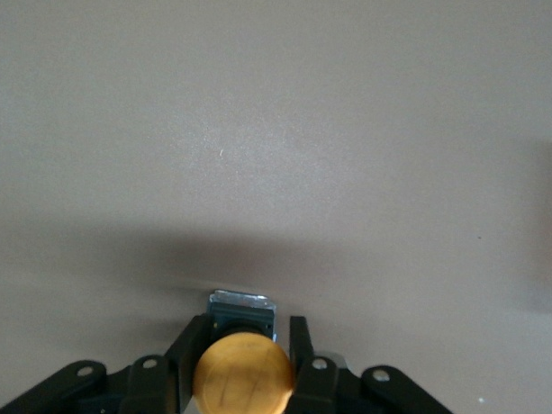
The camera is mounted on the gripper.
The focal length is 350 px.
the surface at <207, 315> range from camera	161 mm
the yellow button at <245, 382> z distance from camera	127 mm
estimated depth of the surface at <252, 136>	204 mm
